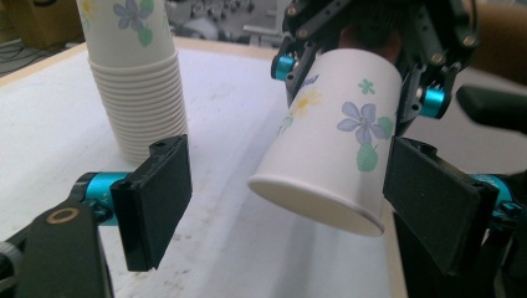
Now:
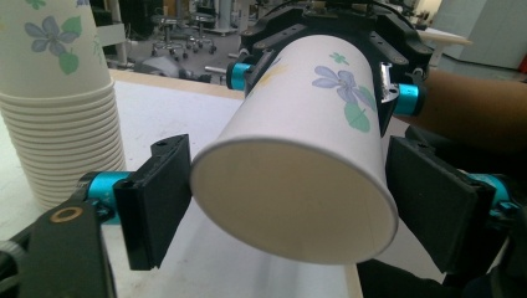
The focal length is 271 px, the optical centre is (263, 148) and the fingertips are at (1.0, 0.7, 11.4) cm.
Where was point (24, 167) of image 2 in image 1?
[112, 124]
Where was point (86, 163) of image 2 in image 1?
[158, 123]
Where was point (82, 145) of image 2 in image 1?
[155, 108]
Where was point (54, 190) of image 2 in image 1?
[135, 144]
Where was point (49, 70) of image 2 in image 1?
[130, 43]
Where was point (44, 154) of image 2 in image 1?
[126, 115]
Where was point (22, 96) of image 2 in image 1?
[110, 66]
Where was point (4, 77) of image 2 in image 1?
[95, 49]
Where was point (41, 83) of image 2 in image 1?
[125, 55]
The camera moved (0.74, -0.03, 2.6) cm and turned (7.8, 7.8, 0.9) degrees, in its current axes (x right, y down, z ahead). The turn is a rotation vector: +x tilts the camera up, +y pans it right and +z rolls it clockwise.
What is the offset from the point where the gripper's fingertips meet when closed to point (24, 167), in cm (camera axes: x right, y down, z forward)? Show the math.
In image 1: (112, 124)
Lens distortion: small
With the camera's turn undone = (112, 124) rotated by (-7.8, -7.8, -0.9) degrees = (60, 163)
Parallax in x = 60 − 24 = 36 px
Pixels from centre = 60 − 263 = -203 px
Depth = (focal length × move right − pixels from centre × move ahead) ÷ parallax = (271 × 0.74 − (-203) × 2.6) ÷ 36 = (200.54 − (-527.8)) ÷ 36 = 728.34 ÷ 36 = 20.2 cm
Right of the camera ≈ -18.1 cm
Down from the camera ≈ 1.4 cm
From the fingertips = (right, down, depth) − fingertips = (-18.1, 1.4, 20.2) − (1.0, 0.7, 11.4) = (-19.1, 0.7, 8.8) cm
Would the fingertips close on that exact spot? no
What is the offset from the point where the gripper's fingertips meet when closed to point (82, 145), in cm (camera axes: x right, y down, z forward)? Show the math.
In image 1: (155, 108)
Lens distortion: small
With the camera's turn undone = (155, 108) rotated by (-7.8, -7.8, -0.9) degrees = (111, 146)
Parallax in x = 111 − 82 = 29 px
Pixels from centre = 111 − 263 = -152 px
Depth = (focal length × move right − pixels from centre × move ahead) ÷ parallax = (271 × 0.74 − (-152) × 2.6) ÷ 29 = (200.54 − (-395.2)) ÷ 29 = 595.74 ÷ 29 = 20.5 cm
Right of the camera = (x − centre x) × depth ÷ focal length = (82 − 263) × 20.5 ÷ 271 = -13.7 cm
Down from the camera = (y − centre y) × depth ÷ focal length = (145 − 148) × 20.5 ÷ 271 = -0.2 cm
From the fingertips = (right, down, depth) − fingertips = (-13.7, -0.2, 20.5) − (1.0, 0.7, 11.4) = (-14.7, -0.9, 9.1) cm
Would the fingertips close on that exact spot? no
